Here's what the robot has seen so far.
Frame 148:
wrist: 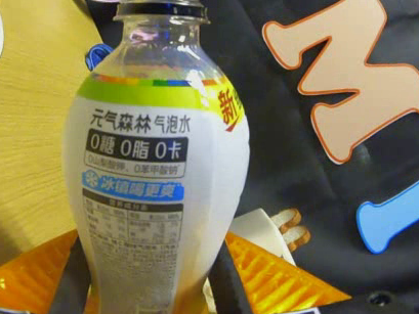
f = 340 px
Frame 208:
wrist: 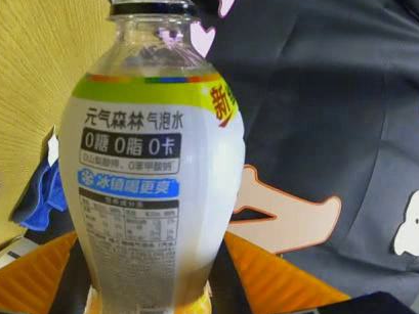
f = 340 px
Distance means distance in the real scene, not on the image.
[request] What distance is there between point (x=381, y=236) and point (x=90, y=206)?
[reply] ~984 mm
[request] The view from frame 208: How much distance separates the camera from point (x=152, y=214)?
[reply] About 87 mm from the camera.
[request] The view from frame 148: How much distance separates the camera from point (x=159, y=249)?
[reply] Looks like 98 mm.
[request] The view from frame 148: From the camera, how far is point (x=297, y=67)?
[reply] 687 mm, roughly.
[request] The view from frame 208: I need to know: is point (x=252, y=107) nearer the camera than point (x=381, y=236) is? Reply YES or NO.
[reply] YES.
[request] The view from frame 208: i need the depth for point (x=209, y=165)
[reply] 88 mm or so.
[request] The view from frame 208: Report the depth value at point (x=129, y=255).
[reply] Approximately 96 mm.
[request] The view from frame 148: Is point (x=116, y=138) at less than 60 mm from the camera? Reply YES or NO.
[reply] NO.
